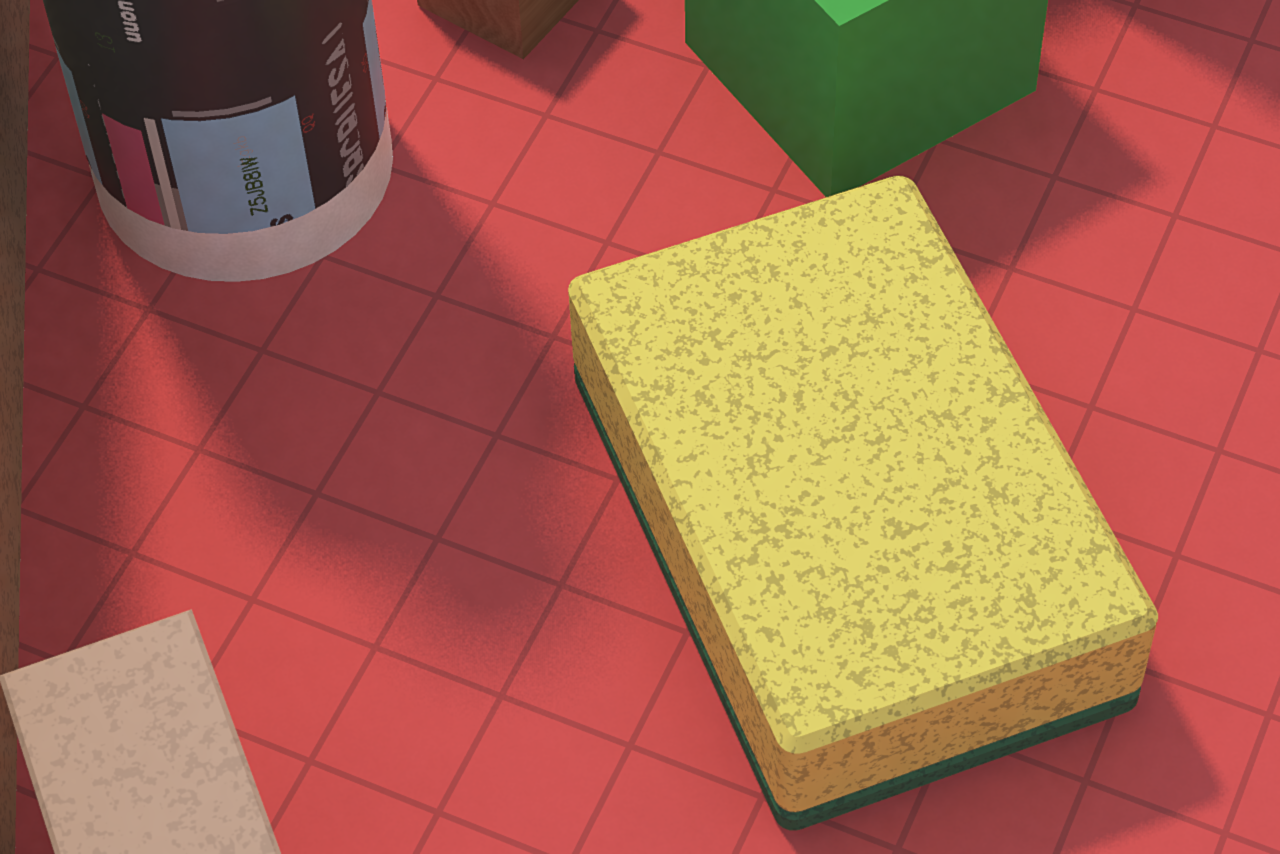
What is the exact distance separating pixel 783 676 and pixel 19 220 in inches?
7.41

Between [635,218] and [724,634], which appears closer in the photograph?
[724,634]

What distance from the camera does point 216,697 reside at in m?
0.43

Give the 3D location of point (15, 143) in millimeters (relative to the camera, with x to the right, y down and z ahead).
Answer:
(-123, -56, 571)

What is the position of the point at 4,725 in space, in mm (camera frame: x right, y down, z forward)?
(-109, 51, 498)

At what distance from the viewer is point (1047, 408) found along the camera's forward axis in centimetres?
54.3

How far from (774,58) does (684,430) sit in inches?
3.68

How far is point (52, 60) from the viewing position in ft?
1.96

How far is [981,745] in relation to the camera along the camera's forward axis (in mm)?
494

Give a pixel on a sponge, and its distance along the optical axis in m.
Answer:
(856,501), 0.496 m

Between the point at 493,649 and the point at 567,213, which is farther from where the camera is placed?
the point at 567,213

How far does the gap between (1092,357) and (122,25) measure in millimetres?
190

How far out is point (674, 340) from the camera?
516mm

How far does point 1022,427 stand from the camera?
504 mm

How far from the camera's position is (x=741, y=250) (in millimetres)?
527

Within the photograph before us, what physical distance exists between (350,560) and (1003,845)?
0.13m

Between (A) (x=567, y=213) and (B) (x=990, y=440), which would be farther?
(A) (x=567, y=213)

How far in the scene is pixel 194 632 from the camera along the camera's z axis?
17.19 inches
